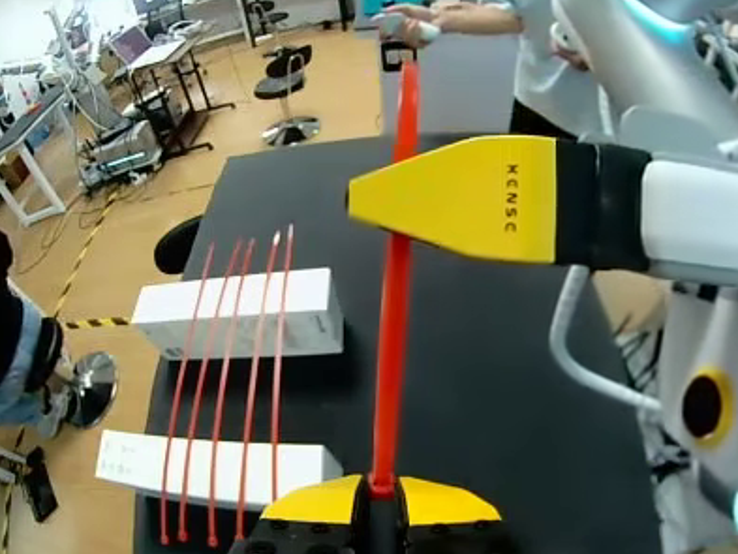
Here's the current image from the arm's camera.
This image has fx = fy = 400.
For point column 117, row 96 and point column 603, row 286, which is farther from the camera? Point column 117, row 96
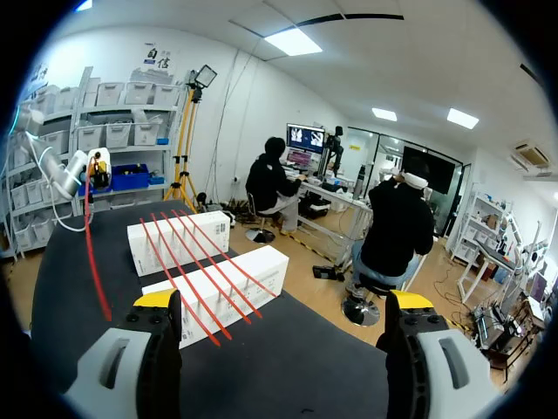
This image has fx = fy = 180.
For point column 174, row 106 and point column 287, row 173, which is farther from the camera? Point column 287, row 173
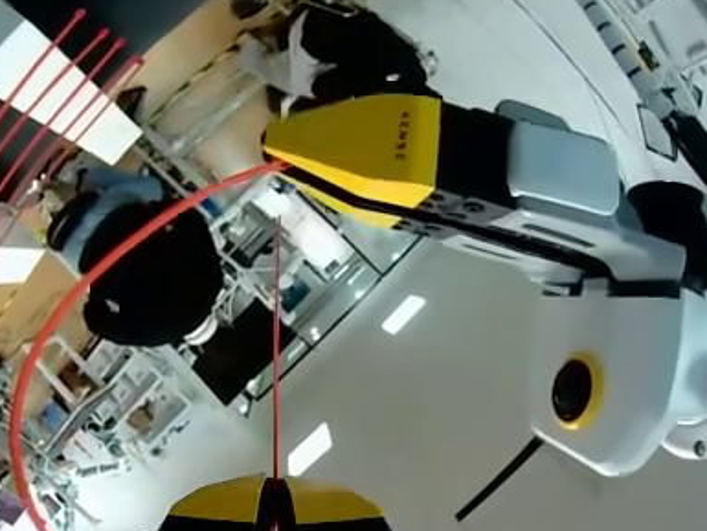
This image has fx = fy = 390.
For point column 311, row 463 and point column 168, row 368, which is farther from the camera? Point column 168, row 368
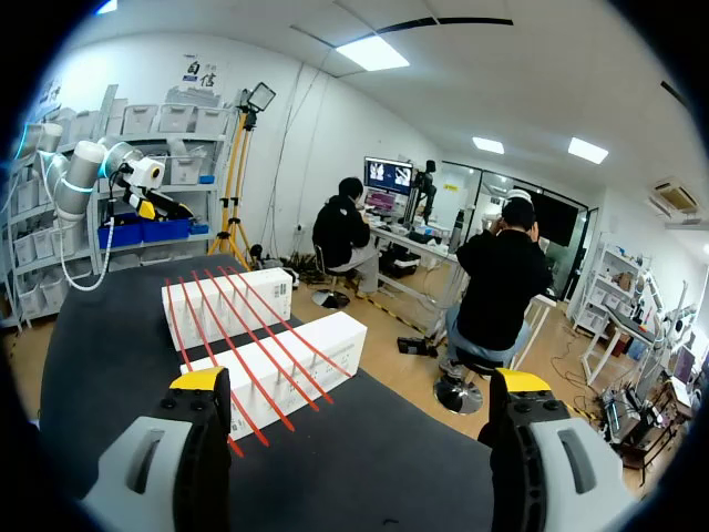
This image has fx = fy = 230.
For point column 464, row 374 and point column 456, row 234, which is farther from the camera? Point column 456, row 234
